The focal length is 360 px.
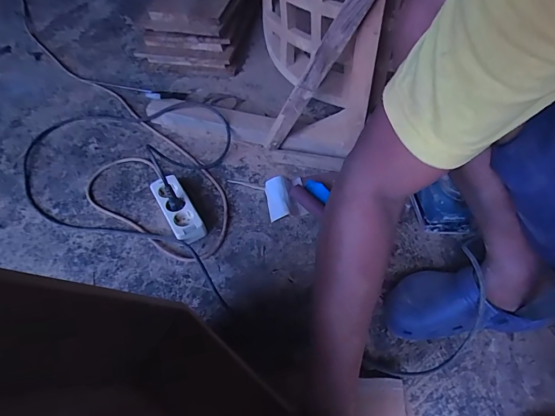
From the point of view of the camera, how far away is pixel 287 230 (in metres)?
0.71

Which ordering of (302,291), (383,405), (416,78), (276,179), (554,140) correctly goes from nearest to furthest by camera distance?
1. (416,78)
2. (554,140)
3. (383,405)
4. (302,291)
5. (276,179)

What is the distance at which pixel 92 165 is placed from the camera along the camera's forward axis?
84.2 cm

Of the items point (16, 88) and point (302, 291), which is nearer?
point (302, 291)

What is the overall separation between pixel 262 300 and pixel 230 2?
804mm

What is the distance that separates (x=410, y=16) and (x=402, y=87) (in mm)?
120

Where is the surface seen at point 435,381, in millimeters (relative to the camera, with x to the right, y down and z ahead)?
(243, 266, 532)

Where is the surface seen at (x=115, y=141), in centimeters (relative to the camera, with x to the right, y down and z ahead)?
(-37.9, -15.3, 88.6)

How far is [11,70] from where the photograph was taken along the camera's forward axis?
1.08m

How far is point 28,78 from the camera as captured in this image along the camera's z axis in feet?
3.39

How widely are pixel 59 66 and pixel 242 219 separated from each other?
2.508 ft

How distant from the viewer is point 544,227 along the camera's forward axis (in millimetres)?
373

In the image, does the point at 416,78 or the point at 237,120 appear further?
the point at 237,120

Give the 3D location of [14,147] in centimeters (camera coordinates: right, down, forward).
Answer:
(-61.0, -13.9, 89.4)

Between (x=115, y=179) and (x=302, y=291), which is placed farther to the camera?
(x=115, y=179)

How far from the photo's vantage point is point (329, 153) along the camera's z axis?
0.77 m

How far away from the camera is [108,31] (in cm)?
117.3

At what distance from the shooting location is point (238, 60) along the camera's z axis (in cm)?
102.1

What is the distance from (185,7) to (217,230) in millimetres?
639

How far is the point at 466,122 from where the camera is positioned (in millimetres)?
260

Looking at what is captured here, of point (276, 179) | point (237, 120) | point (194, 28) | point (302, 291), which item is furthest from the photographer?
point (194, 28)

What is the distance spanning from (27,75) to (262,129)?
2.325ft

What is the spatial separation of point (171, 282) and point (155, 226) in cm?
13.2
